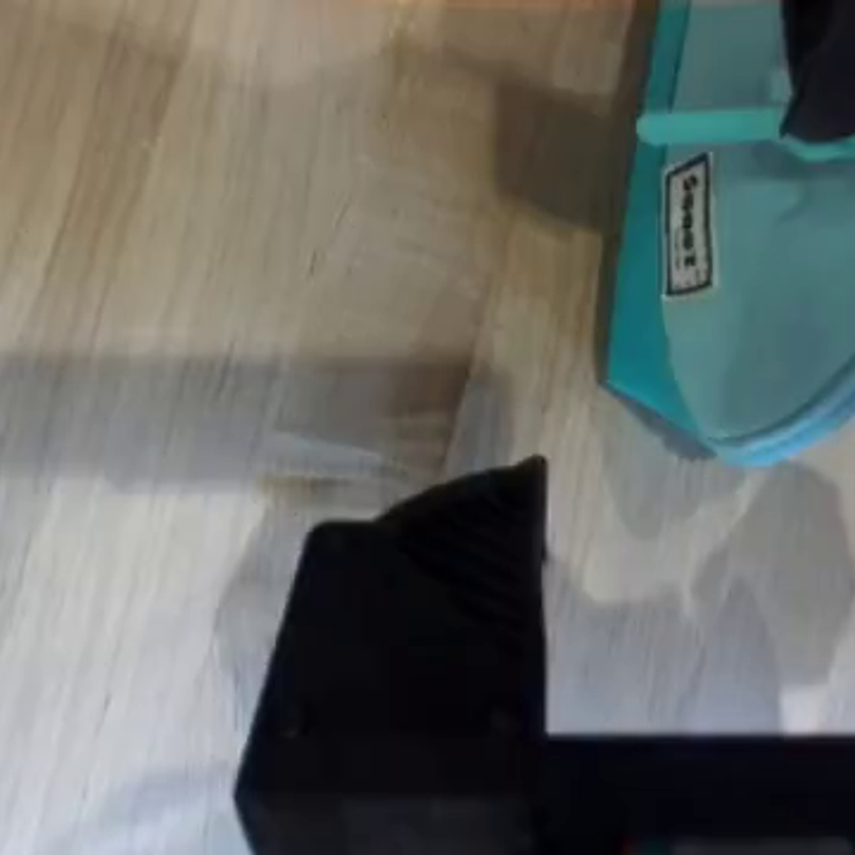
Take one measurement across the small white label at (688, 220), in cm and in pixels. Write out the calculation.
Actual span: about 3.4 cm
Opposite edges: (688, 160), (688, 293)
Span in pixels = 293 - 160 = 133 px
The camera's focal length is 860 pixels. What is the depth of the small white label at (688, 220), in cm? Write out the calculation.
Depth = focal length * actual span / span in pixels = 860 * 3.4 / 133 = 22.0 cm
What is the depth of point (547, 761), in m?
0.099
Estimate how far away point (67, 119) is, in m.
0.210
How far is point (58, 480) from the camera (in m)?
0.206
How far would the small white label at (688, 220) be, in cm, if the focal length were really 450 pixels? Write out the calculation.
Depth = focal length * actual span / span in pixels = 450 * 3.4 / 133 = 11.5 cm
